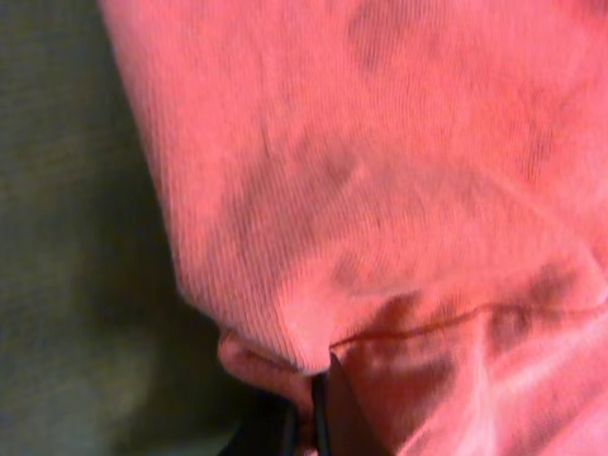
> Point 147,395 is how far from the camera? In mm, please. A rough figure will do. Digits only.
96
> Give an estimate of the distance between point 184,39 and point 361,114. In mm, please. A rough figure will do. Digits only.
47
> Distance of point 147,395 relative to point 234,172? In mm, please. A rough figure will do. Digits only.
56
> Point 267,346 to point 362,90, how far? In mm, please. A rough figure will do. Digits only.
69
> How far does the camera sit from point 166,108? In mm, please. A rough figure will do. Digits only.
95
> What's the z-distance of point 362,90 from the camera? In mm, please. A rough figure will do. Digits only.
108
